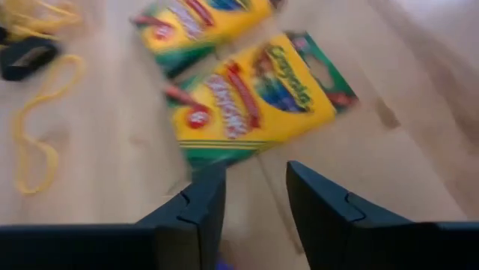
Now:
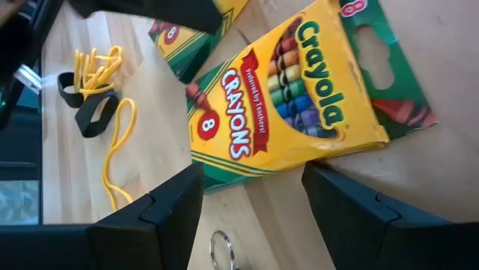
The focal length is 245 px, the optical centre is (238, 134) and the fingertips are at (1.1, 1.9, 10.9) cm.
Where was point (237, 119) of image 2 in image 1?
[228, 108]
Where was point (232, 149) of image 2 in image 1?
[227, 131]
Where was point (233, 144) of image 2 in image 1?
[228, 127]
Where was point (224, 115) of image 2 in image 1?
[213, 106]
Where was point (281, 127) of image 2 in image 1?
[268, 109]
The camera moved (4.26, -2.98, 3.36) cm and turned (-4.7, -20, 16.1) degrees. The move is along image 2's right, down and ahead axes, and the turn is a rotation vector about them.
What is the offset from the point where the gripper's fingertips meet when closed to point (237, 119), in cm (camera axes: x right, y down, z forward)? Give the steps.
Match in image 1: (228, 108)
Lens distortion: small
Without the rotation = (228, 108) rotated by (4.7, 20, -16.1) degrees = (305, 77)
Disparity in x = 305 - 237 = 68 px
Pixels from centre = 305 - 238 = 67 px
Depth = (focal length * move right - pixels from centre * move ahead) / disparity = (245 * 4.26 - 67 * 3.36) / 68 = (1043.7 - 225.12) / 68 = 818.58 / 68 = 12.0 cm
Right of the camera = (x - centre x) * depth / focal length = (237 - 238) * 12.0 / 245 = 0.0 cm
Down from the camera = (y - centre y) * depth / focal length = (119 - 134) * 12.0 / 245 = -0.7 cm
Offset = (right, down, depth) - fingertips = (0.0, -0.7, 12.0) - (1.1, 1.9, 10.9) = (-1.1, -2.6, 1.1) cm
Between the fingers? no
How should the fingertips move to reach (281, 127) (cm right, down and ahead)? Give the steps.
Match in image 1: (268, 109)
Lens distortion: small
Without the rotation = (268, 109) rotated by (4.7, 20, -16.1) degrees = (350, 63)
Disparity in x = 350 - 281 = 69 px
Pixels from centre = 350 - 238 = 112 px
Depth = (focal length * move right - pixels from centre * move ahead) / disparity = (245 * 4.26 - 112 * 3.36) / 69 = (1043.7 - 376.32) / 69 = 667.38 / 69 = 9.7 cm
Right of the camera = (x - centre x) * depth / focal length = (281 - 238) * 9.7 / 245 = 1.7 cm
Down from the camera = (y - centre y) * depth / focal length = (127 - 134) * 9.7 / 245 = -0.3 cm
Offset = (right, down, depth) - fingertips = (1.7, -0.3, 9.7) - (1.1, 1.9, 10.9) = (0.6, -2.2, -1.2) cm
Between the fingers? no
